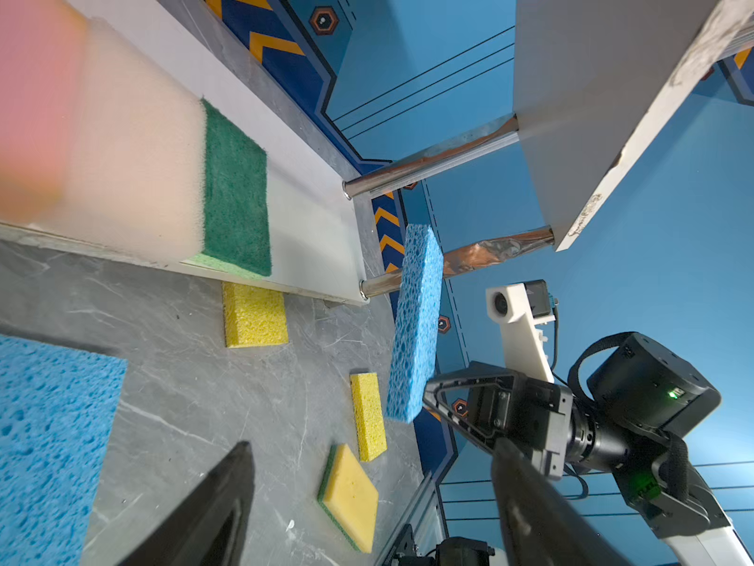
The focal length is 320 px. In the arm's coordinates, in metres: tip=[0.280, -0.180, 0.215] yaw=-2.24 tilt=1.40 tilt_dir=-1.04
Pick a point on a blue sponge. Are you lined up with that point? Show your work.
Blue sponge: at (422, 264)
Spot straight below the gripper: (16, 504)
Error right in the image ~ 0.061 m
Error up in the image ~ 0.121 m
Image right, in the arm's axes = (cos(yaw), sin(yaw)) = (cos(-2.24), sin(-2.24)) = (-0.620, -0.784)
Image up, in the arm's axes = (-sin(yaw), cos(yaw)) = (0.784, -0.620)
Move = error right * image right + error up * image up = 0.061 * (-0.620, -0.784) + 0.121 * (0.784, -0.620) = (0.057, -0.123) m
New position = tip + move = (0.280, -0.180) + (0.057, -0.123) = (0.337, -0.303) m
Distance to move = sqrt(0.057**2 + (-0.123)**2) = 0.136 m
Lined up (within 0.02 m)? 0.136 >= 0.02, so no
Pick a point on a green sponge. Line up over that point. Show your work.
Green sponge: at (237, 227)
Spot straight below the gripper: (16, 504)
Error right in the image ~ 0.009 m
Error up in the image ~ 0.160 m
Image right, in the arm's axes = (cos(yaw), sin(yaw)) = (cos(-2.24), sin(-2.24)) = (-0.620, -0.784)
Image up, in the arm's axes = (-sin(yaw), cos(yaw)) = (0.784, -0.620)
Move = error right * image right + error up * image up = 0.009 * (-0.620, -0.784) + 0.160 * (0.784, -0.620) = (0.120, -0.106) m
New position = tip + move = (0.280, -0.180) + (0.120, -0.106) = (0.400, -0.286) m
Distance to move = sqrt(0.120**2 + (-0.106)**2) = 0.160 m
Lined up to begin with (within 0.02 m)? 0.160 >= 0.02, so no
